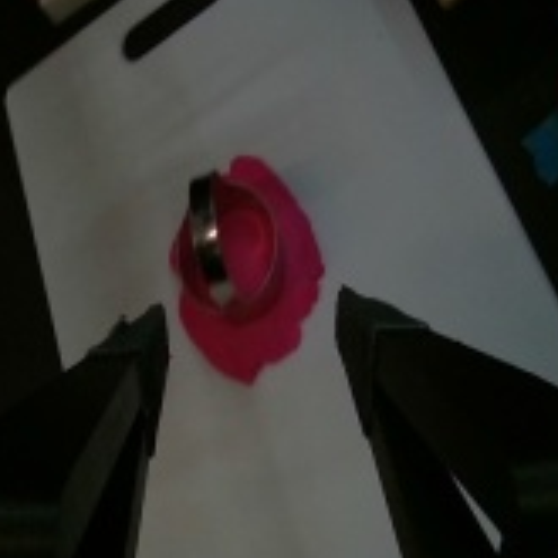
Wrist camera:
z offset pixel (x=157, y=160) from pixel (x=481, y=218) ... 0.044 m
the white cutting board at (x=363, y=69) depth estimate ... 0.318 m
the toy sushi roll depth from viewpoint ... no toy sushi roll in view
pink dough pixel ... (x=224, y=333)
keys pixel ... keys not found
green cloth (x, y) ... not in this picture
